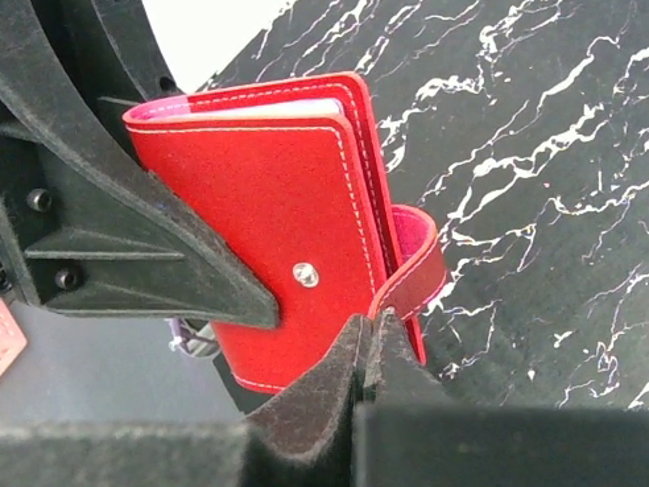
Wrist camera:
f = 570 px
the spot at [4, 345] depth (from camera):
723 millimeters
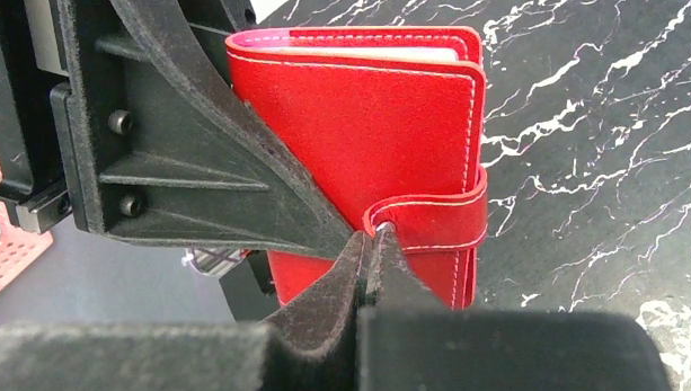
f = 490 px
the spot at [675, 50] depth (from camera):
416 millimeters
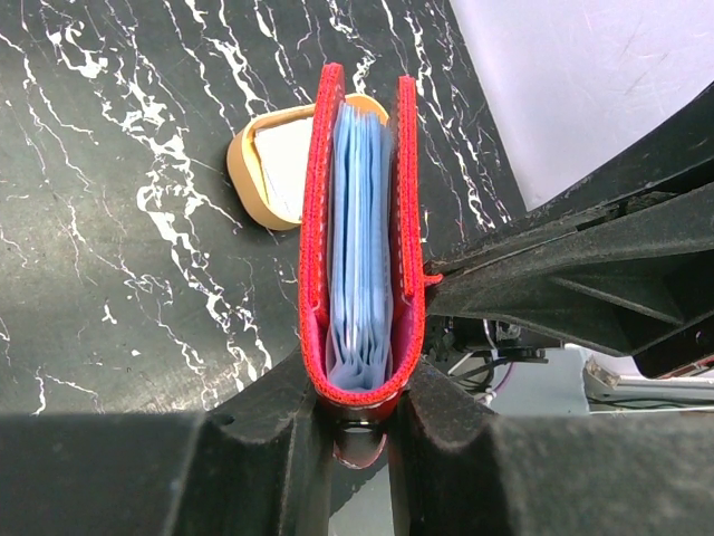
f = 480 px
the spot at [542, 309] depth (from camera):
152 millimeters
